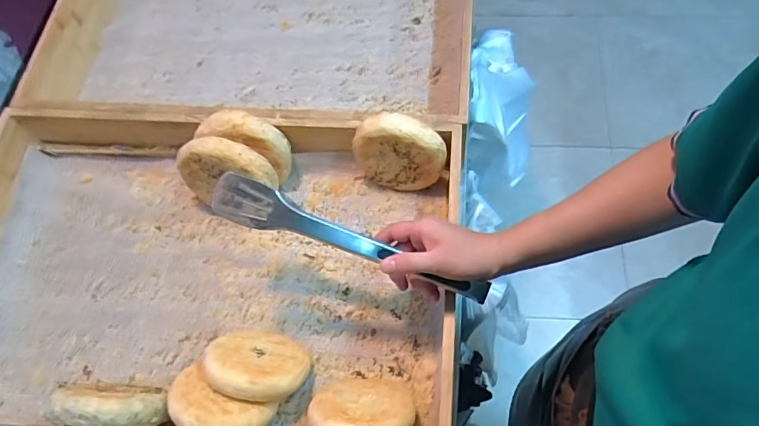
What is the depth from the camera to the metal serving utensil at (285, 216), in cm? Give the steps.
Edge pixels: (215, 187), (482, 303)
True size across the line of sight: about 28.5 cm
Size in the image = sqrt((482 - 215)^2 + (303 - 187)^2) = 291 px
Focal length: about 490 px
Depth = focal length * true size / size in the image = 490 * 28.5 / 291 = 48.0 cm
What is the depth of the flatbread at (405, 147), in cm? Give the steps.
Edge pixels: (353, 152), (447, 152)
True size across the line of sight: about 12.0 cm
Size in the image = 447 - 353 = 94 px
Depth = focal length * true size / size in the image = 490 * 12.0 / 94 = 62.6 cm
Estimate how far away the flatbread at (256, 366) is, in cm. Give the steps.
Edge pixels: (201, 357), (309, 373)
True size across the line of sight: about 12.2 cm
Size in the image = sqrt((309 - 201)^2 + (373 - 357)^2) = 109 px
Depth = focal length * true size / size in the image = 490 * 12.2 / 109 = 54.8 cm
